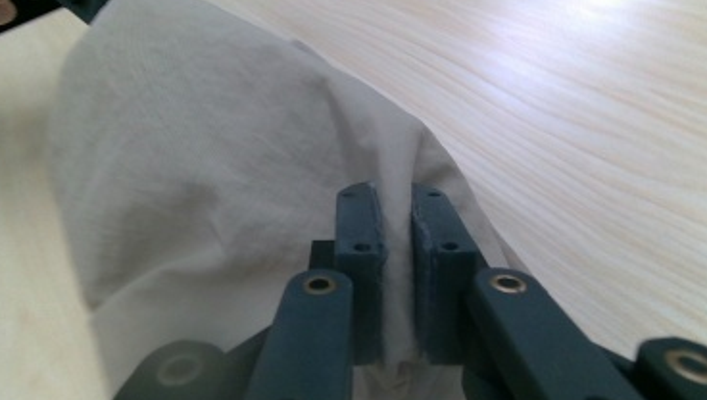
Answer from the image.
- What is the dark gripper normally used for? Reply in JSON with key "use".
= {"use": "grasping and holding objects"}
- Between the spot at pixel (404, 175) and the spot at pixel (611, 74), what's the distance in cm?
= 22.8
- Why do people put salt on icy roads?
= Salt lowers the freezing point of water, which helps the ice melt.
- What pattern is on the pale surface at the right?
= Light wood grain
- Which of the two, the spot at pixel (404, 175) or the spot at pixel (319, 0), is further from the camera?
= spot at pixel (319, 0)
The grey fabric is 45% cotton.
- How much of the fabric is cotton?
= 45% of it
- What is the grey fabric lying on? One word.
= Table
- Can you tell how far the cloth seen at (233, 195) is from the camera in cm?
= 12.3
